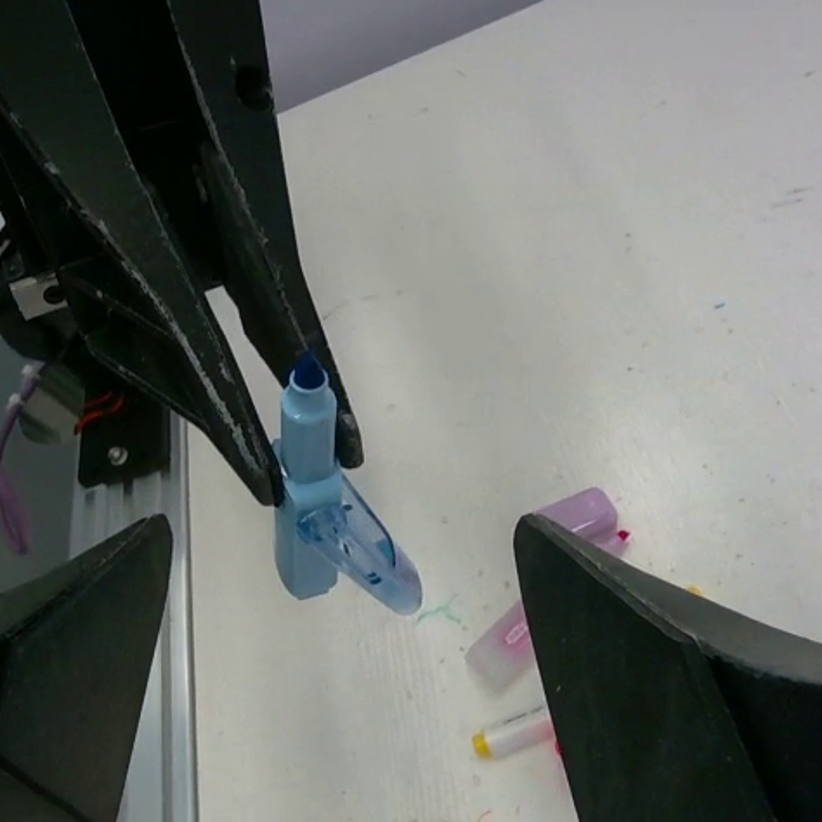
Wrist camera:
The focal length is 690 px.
distance left right from fingers to the pink highlighter located at (x=502, y=652)?
7.6 cm to the right

How far ahead of the fingertips is the pink highlighter located at (x=502, y=652), measured along the gripper's pointing direction?
4.1 cm

How far do the arm's fingertips sit from the light blue highlighter located at (x=328, y=531)?
1.3 cm

